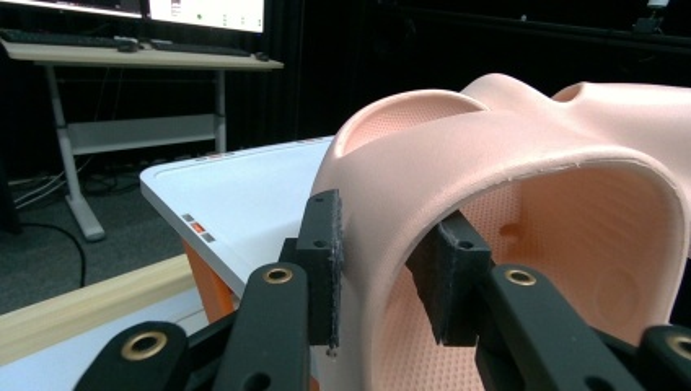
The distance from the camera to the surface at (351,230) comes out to 91 millimetres.
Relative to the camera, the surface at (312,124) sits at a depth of 1676 millimetres.
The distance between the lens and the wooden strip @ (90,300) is 391 millimetres.
